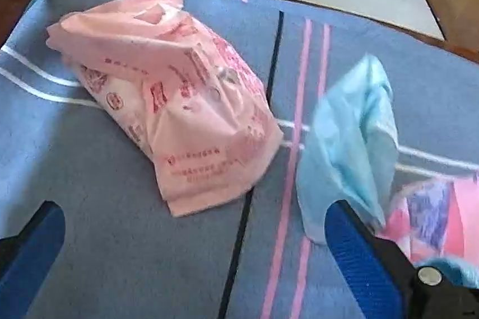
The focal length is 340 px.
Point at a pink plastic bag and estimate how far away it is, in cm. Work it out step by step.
Position in the image: (146, 80)
Opposite edges: (109, 2), (247, 190)
Apparent span = √((247 − 109)² + (190 − 2)²) = 233 px
True span ≈ 11.4 cm
Distance from the camera = focal length × true span / apparent span = 340 × 11.4 / 233 = 16.6 cm
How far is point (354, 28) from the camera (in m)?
0.228
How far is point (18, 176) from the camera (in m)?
0.157
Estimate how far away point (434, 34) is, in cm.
101.6
